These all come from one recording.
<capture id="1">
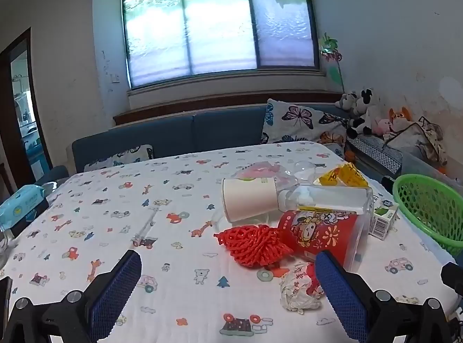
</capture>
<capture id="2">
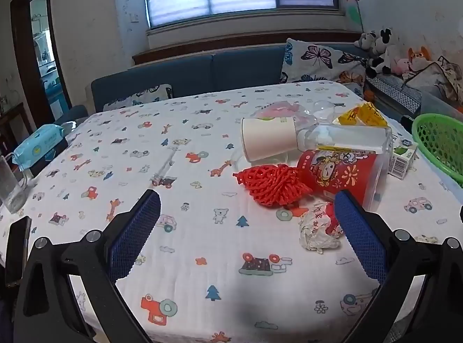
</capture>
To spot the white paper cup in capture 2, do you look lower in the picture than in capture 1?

No

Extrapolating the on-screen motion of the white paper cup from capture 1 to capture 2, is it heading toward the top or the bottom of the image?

The top

